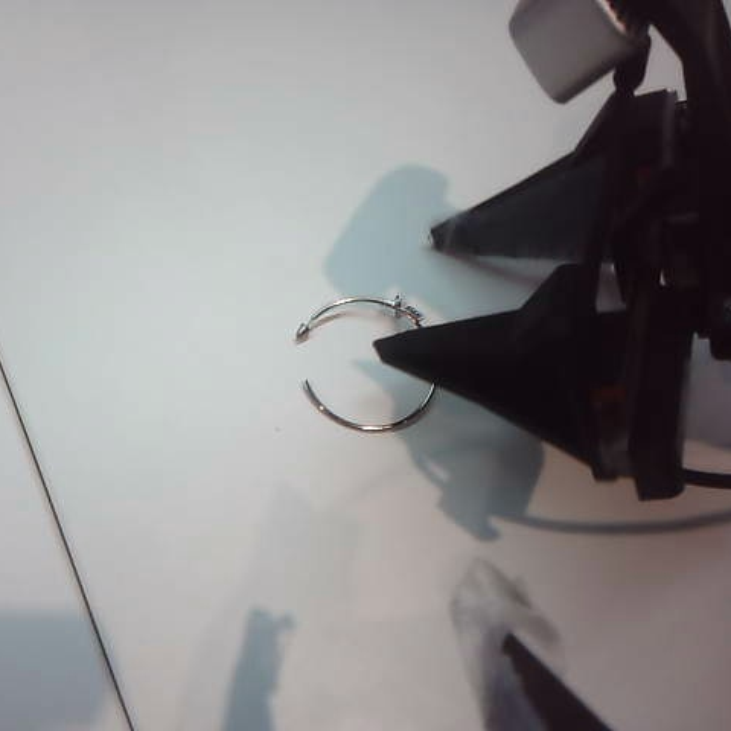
Please report the distance between the fingertips and the earring seen at 361,428.
Approximately 16.6 centimeters.
